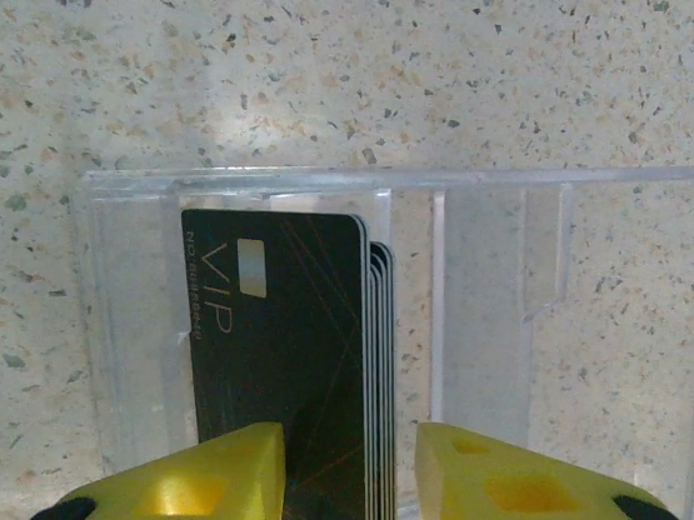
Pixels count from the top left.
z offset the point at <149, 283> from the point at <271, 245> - 31 mm.
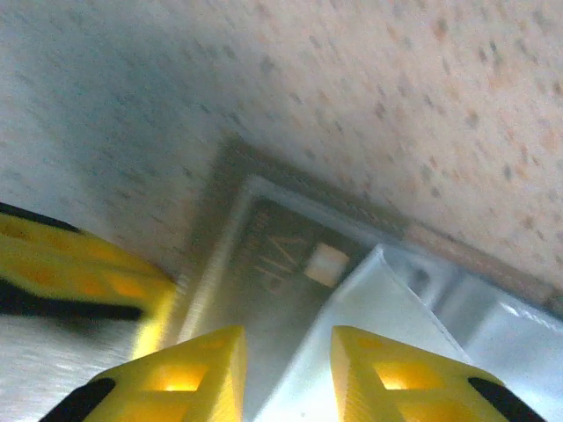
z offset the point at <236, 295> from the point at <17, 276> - 49 mm.
